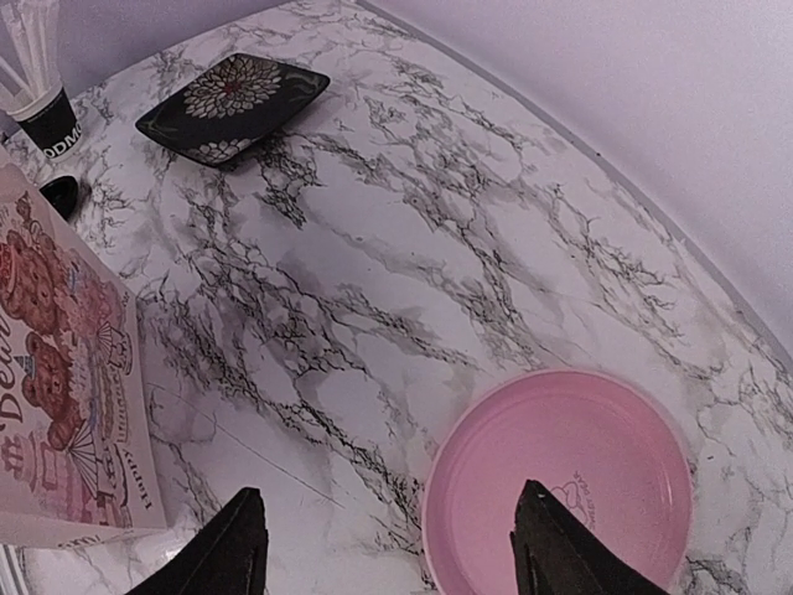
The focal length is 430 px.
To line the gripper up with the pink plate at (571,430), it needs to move thirteen centimetres right.
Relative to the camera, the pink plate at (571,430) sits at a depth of twenty-eight centimetres.
